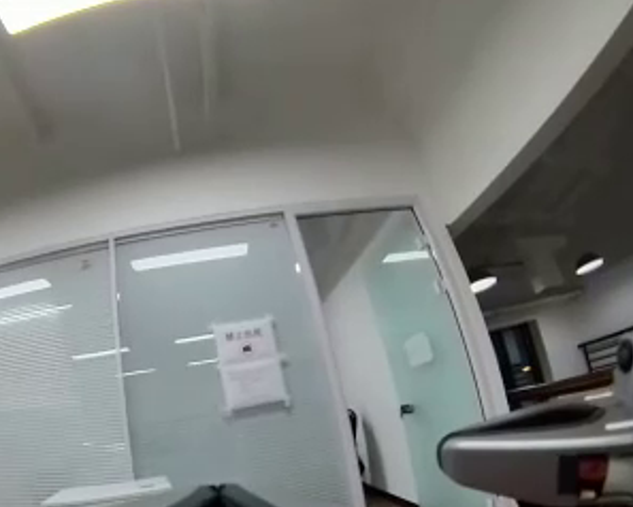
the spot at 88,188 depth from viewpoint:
180 cm
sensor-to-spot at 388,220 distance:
237 cm
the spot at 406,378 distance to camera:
244 cm
